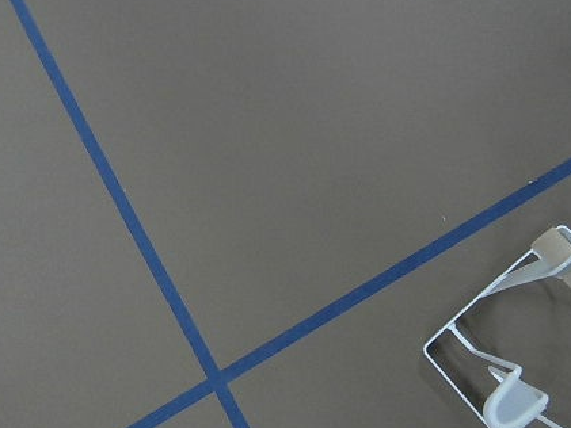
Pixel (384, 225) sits 460 mm from the camera.
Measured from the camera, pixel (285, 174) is 477 mm away.
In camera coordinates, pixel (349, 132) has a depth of 476 mm.
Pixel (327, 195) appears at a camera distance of 470 mm.
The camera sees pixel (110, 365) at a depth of 470 mm.
